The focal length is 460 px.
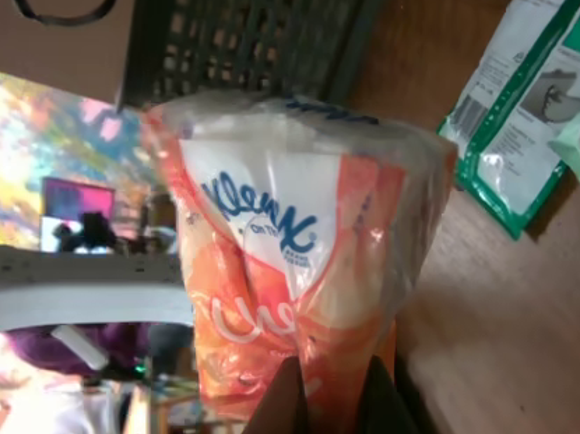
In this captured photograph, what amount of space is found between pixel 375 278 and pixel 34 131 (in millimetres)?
2508

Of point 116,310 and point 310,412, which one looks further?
point 116,310

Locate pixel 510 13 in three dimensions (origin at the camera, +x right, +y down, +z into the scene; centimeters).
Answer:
(17.9, -16.6, 35.2)

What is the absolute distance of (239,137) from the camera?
3.35 inches

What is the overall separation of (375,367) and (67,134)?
8.098 feet

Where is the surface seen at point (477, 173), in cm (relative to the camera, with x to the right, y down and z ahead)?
(15.2, -3.5, 35.6)

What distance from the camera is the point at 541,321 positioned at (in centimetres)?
30.0

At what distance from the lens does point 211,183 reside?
0.089 metres

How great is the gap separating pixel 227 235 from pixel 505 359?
0.305m

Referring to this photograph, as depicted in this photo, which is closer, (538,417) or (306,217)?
(306,217)

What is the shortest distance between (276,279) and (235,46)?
0.511 m

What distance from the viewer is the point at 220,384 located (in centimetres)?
10.6

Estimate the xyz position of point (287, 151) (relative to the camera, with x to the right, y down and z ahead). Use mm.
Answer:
(0, -12, 81)

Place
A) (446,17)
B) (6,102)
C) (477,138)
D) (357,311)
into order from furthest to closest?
(6,102), (446,17), (477,138), (357,311)

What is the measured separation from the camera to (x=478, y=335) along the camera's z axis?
13.78 inches

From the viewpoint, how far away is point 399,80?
20.26 inches

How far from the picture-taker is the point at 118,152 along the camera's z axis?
2.349m

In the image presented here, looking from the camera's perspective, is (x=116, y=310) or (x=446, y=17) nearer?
(x=116, y=310)

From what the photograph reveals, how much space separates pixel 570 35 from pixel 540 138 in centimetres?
7.2

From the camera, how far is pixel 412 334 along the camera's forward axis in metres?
0.425

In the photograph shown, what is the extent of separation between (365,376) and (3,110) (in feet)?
8.279

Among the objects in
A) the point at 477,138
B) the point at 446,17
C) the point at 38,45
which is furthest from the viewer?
the point at 38,45

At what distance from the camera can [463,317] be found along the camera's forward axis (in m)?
0.369
